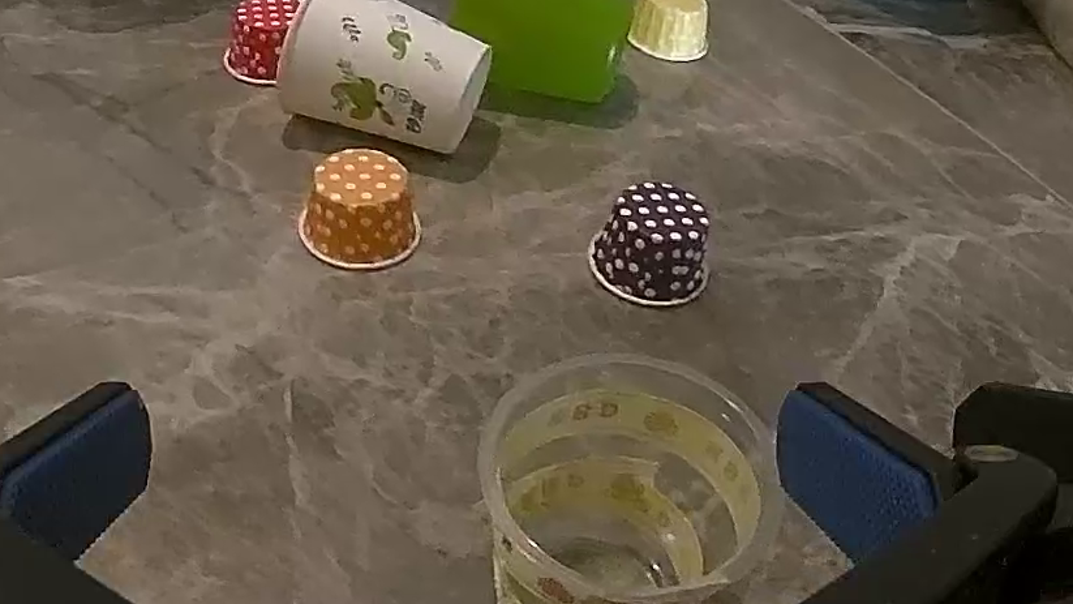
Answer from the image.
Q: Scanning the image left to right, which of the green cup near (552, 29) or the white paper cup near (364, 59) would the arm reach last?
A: the green cup
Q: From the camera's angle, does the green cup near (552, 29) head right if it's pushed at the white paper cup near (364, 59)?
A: no
